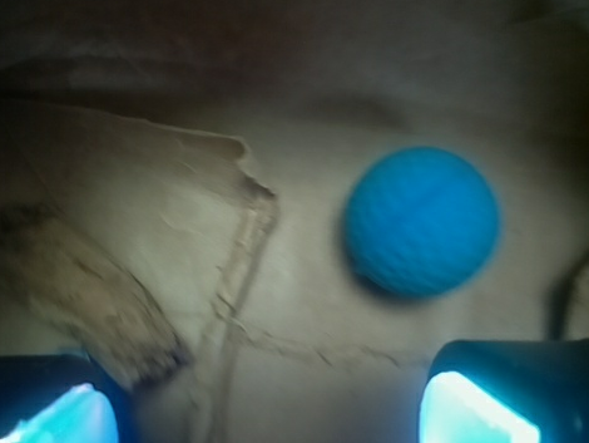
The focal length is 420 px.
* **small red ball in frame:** No.
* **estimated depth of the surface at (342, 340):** 123 millimetres.
